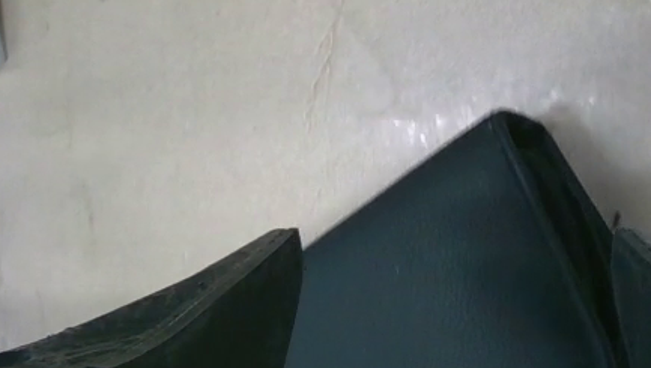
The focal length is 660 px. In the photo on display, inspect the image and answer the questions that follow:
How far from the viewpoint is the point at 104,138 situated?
1.108ft

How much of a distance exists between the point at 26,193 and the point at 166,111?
0.132 metres

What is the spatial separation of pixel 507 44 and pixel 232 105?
0.411 feet

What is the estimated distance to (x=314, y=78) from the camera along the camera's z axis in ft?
0.799

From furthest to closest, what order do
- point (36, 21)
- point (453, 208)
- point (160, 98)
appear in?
1. point (36, 21)
2. point (160, 98)
3. point (453, 208)

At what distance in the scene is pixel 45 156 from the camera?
0.374m

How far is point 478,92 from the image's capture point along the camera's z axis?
19.9 cm

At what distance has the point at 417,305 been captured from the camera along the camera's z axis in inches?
7.50

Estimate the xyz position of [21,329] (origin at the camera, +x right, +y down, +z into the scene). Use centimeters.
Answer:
(-16.7, 8.1, 41.7)

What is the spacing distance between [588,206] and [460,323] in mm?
48

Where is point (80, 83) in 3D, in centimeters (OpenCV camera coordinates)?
(-11.6, -5.0, 34.4)

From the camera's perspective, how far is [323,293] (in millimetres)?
216

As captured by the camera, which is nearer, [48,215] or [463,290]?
[463,290]

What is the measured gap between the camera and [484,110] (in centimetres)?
19.8

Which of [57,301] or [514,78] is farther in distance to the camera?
[57,301]

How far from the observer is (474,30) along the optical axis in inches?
7.75

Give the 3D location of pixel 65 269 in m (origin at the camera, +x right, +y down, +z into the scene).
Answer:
(-0.131, 0.043, 0.377)

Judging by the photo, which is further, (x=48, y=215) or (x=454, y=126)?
(x=48, y=215)

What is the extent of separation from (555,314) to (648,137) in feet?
0.181

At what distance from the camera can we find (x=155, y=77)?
0.306m

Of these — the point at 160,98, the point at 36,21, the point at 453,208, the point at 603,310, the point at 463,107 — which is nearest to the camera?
the point at 603,310

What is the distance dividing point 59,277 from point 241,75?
0.587 ft

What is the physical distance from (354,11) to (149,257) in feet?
0.532
